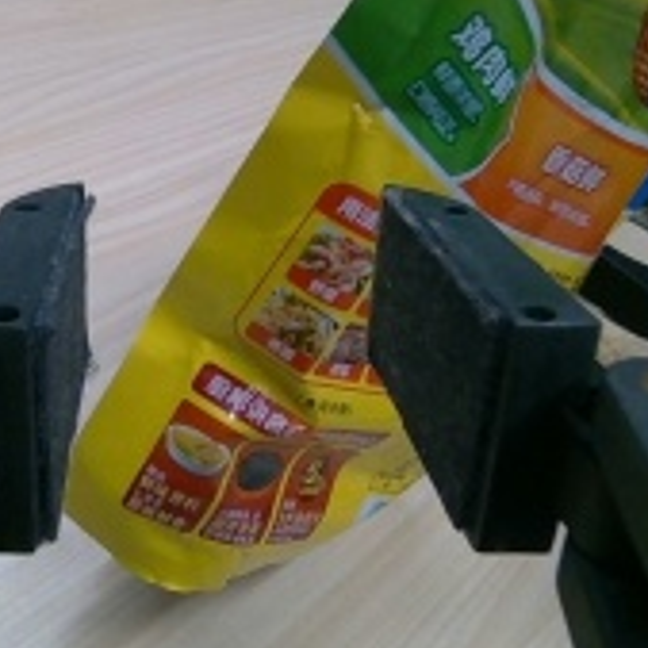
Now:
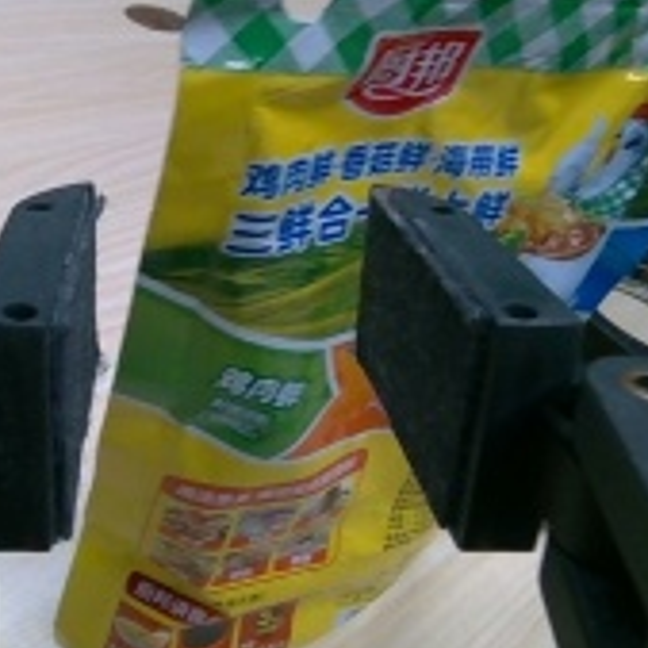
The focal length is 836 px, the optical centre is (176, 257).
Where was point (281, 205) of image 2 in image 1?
moved
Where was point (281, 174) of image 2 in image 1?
moved
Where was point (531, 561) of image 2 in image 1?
hidden
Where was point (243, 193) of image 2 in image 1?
moved
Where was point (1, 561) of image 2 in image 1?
out of view
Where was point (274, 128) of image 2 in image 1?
moved
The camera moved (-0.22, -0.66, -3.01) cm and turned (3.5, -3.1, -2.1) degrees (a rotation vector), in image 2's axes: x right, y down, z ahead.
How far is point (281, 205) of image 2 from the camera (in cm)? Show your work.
Same point in image 1: it moved, so can't triangulate
Depth: about 12.8 cm
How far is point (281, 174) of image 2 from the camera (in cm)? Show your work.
Same point in image 1: it moved, so can't triangulate
Depth: about 12.4 cm
